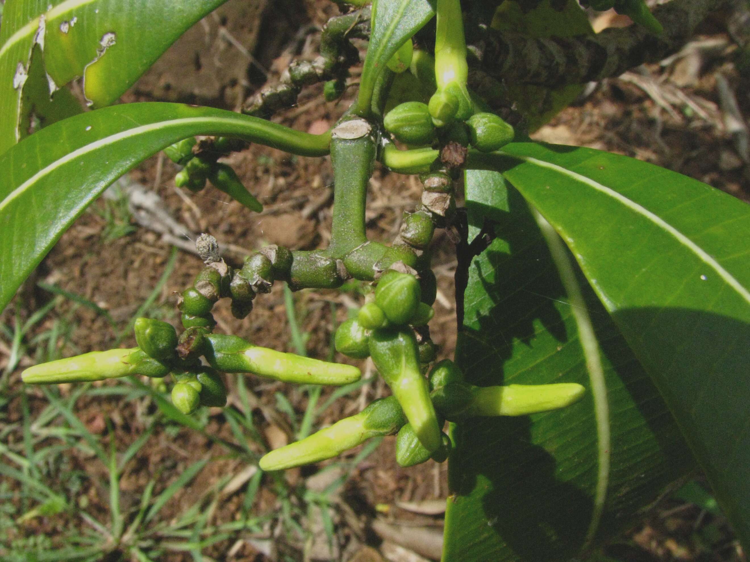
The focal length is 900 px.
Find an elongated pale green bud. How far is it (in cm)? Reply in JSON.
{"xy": [274, 363], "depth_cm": 19.1}
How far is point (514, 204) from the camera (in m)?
0.251
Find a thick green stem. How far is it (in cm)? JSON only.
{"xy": [351, 184], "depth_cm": 21.7}
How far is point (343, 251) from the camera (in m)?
0.204
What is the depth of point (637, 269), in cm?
18.5
